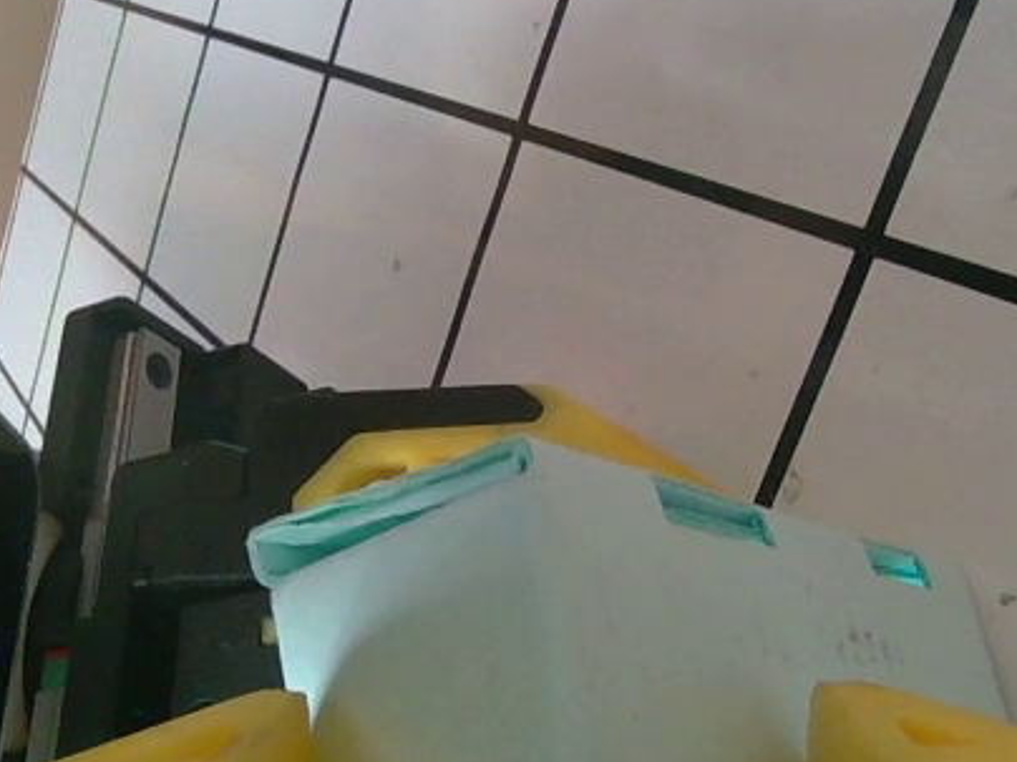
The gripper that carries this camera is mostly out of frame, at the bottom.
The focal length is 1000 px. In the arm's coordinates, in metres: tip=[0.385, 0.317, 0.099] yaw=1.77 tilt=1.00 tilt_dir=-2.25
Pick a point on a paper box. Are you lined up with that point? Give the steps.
Paper box: at (592, 745)
Where the gripper would land if lowered vertically: (562, 741)
Error right in the image ≈ 0.006 m
Error up in the image ≈ 0.000 m
Image right, in the arm's axes = (cos(yaw), sin(yaw)) = (cos(1.77), sin(1.77)) = (-0.198, 0.980)
Image up, in the arm's axes = (-sin(yaw), cos(yaw)) = (-0.980, -0.198)
Move = error right × image right + error up × image up = 0.006 × (-0.198, 0.980) + 0.000 × (-0.980, -0.198) = (-0.001, 0.006) m
Target = tip + move = (0.385, 0.317) + (-0.001, 0.006) = (0.384, 0.323) m
Distance to move = √((-0.001)² + 0.006²) = 0.006 m
Lined up (within 0.02 m)? 0.006 < 0.02, so yes
